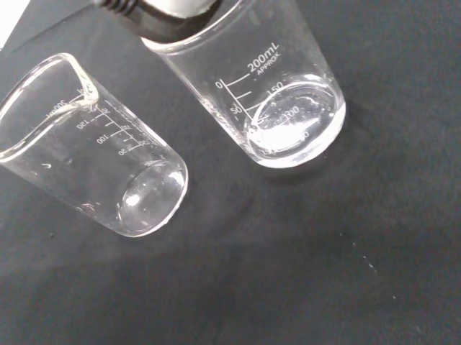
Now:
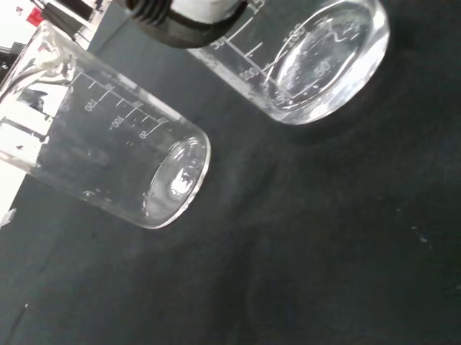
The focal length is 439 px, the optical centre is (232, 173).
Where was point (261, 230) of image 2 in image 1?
[243, 248]
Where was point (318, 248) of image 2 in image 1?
[294, 266]
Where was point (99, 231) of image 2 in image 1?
[61, 232]
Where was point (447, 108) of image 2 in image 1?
[386, 178]
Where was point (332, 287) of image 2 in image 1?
[306, 295]
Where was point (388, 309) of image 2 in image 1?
[348, 310]
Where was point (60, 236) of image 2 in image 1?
[6, 232]
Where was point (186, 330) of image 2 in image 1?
[178, 324]
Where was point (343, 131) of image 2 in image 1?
[310, 179]
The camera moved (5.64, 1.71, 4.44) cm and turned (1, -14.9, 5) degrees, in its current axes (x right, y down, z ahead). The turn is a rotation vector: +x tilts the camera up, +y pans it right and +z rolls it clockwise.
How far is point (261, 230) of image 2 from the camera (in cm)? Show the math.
Same point in image 1: (243, 248)
Lens distortion: small
With the camera's turn undone = (243, 248) rotated by (-1, 14.9, -5) degrees = (368, 253)
Disparity in x = 368 - 261 = 107 px
Pixels from centre = 368 - 232 = 136 px
Depth = (focal length · move right - pixels from centre · move ahead) / disparity = (439 · 5.64 - 136 · 4.44) / 107 = (2475.96 - 603.84) / 107 = 1872.12 / 107 = 17.5 cm
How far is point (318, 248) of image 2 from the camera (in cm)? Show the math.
Same point in image 1: (294, 266)
Lens distortion: small
With the camera's turn undone = (294, 266) rotated by (-1, 14.9, -5) degrees = (427, 270)
Disparity in x = 427 - 318 = 109 px
Pixels from centre = 427 - 232 = 195 px
Depth = (focal length · move right - pixels from centre · move ahead) / disparity = (439 · 5.64 - 195 · 4.44) / 109 = (2475.96 - 865.8) / 109 = 1610.16 / 109 = 14.8 cm
